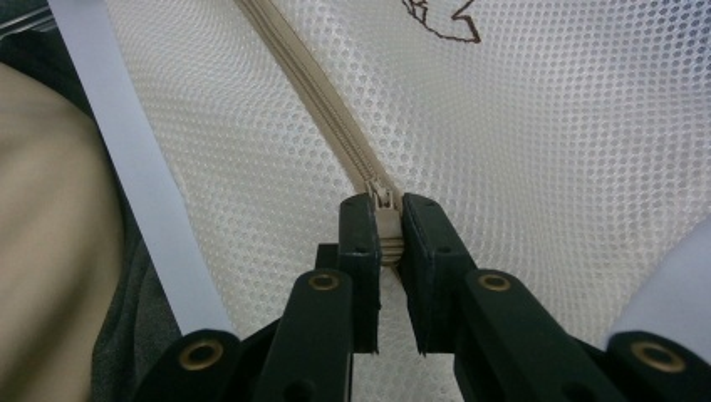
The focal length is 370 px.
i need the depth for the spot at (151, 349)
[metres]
0.180
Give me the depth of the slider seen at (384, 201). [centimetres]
10.0
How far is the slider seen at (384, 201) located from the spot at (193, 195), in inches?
2.8
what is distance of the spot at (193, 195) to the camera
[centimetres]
12.9
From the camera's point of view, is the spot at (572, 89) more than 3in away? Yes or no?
Yes
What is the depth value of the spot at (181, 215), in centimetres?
15.2
